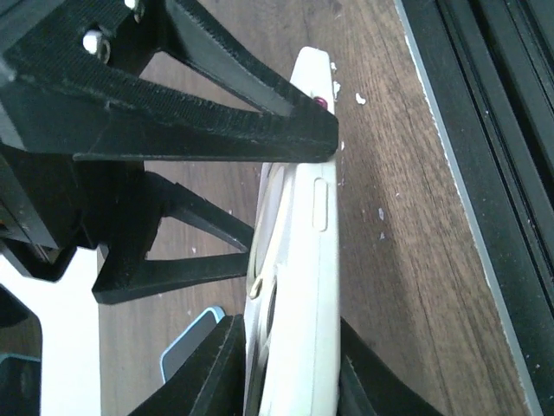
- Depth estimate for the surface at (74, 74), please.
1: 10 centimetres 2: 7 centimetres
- 2
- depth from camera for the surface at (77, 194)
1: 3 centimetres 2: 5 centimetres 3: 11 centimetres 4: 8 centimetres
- 3
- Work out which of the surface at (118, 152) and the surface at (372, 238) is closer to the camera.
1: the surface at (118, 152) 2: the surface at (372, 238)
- 1
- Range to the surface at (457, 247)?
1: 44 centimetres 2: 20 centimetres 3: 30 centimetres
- 2
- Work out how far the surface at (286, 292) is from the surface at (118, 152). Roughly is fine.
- 5 centimetres.
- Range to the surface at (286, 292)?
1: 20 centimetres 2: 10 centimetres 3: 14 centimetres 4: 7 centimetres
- 4
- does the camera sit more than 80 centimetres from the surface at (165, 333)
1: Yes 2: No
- 2
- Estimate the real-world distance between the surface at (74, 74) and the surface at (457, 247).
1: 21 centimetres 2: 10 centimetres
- 1
